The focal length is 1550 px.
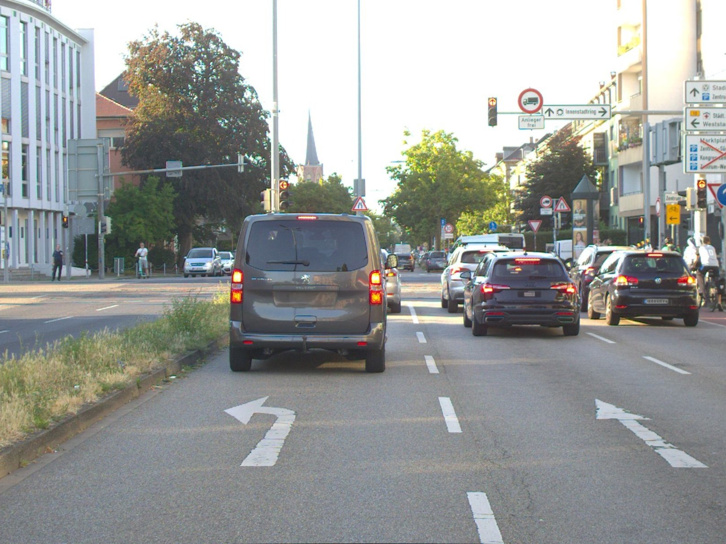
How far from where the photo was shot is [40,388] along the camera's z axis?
13462 mm

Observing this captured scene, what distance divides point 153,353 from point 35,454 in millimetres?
7741

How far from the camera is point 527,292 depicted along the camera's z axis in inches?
994

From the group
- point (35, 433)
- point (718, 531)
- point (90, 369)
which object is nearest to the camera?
point (718, 531)

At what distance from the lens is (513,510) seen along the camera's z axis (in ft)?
29.2

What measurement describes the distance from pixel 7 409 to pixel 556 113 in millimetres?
33307

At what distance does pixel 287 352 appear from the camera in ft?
60.8

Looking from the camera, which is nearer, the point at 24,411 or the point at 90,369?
the point at 24,411

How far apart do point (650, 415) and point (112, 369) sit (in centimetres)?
571

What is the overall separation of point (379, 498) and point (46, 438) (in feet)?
9.90

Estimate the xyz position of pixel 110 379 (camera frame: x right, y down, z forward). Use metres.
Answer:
(-2.46, 1.04, 15.15)

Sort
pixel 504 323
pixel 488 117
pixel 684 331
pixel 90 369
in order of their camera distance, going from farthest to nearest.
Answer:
1. pixel 488 117
2. pixel 684 331
3. pixel 504 323
4. pixel 90 369

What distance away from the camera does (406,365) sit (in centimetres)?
1972

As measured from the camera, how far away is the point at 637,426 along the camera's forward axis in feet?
43.4

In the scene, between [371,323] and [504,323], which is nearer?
[371,323]

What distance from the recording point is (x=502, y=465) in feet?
35.7

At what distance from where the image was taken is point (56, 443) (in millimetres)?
11319

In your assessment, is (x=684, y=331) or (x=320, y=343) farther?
(x=684, y=331)

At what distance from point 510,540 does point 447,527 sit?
51 cm

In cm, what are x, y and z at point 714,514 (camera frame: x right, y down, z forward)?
(200, 137, 885)

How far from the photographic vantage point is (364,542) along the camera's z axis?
26.4 feet

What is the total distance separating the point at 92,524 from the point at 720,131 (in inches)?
1471

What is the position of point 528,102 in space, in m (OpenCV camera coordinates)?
(4.63, -4.70, 43.40)
